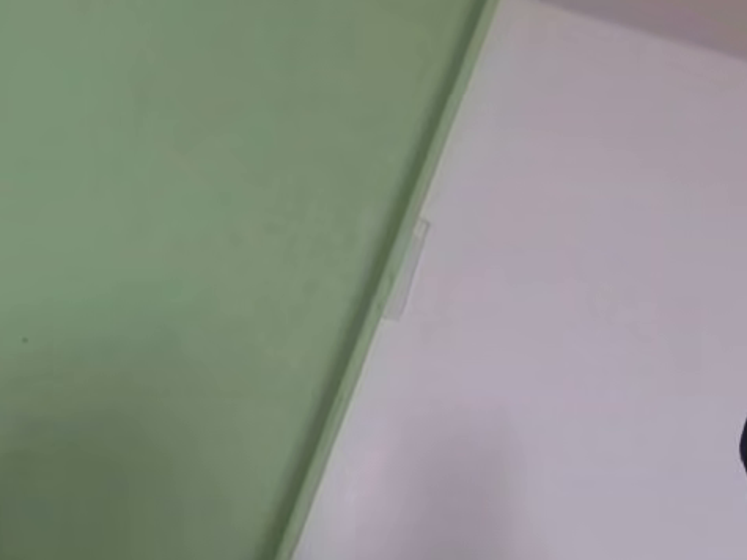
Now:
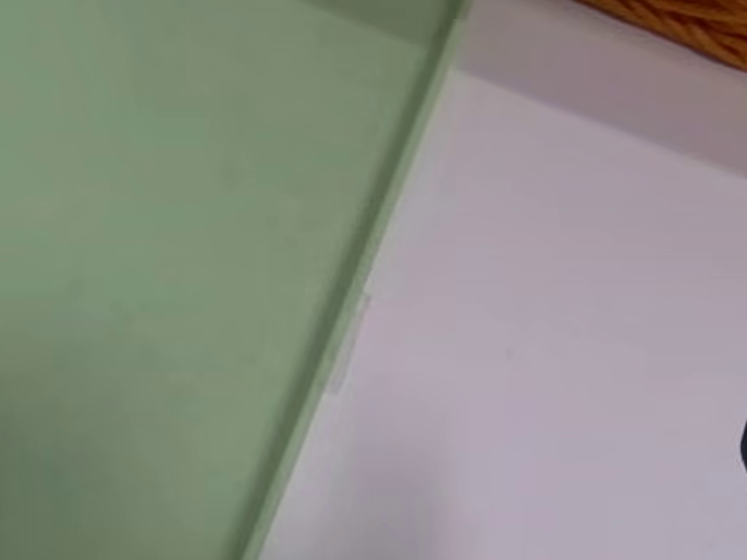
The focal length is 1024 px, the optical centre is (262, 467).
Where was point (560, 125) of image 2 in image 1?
[622, 42]
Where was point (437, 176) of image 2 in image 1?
[494, 101]
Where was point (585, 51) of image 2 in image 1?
out of view
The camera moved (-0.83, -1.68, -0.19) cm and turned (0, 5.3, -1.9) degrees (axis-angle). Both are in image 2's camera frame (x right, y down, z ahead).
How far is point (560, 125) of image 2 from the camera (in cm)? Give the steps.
In image 1: (622, 42)
Lens distortion: small
Without the rotation = (622, 42) rotated by (0, -5.3, 1.9) degrees = (532, 64)
Parallax in y = 64 - 125 = -61 px
Pixels from centre = 64 - 467 = -403 px
Depth = (focal length · move down - pixels from centre · move ahead) / parallax = (1024 · (-1.68) - (-403) · (-0.19)) / (-61) = (-1720.32 - 76.57) / (-61) = -1796.89 / (-61) = 29.5 cm
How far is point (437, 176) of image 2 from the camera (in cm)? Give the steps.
In image 1: (494, 101)
Lens distortion: small
Without the rotation = (494, 101) rotated by (0, -5.3, 1.9) degrees = (408, 113)
Parallax in y = 113 - 176 = -63 px
Pixels from centre = 113 - 467 = -354 px
Depth = (focal length · move down - pixels from centre · move ahead) / parallax = (1024 · (-1.68) - (-354) · (-0.19)) / (-63) = (-1720.32 - 67.26) / (-63) = -1787.58 / (-63) = 28.4 cm
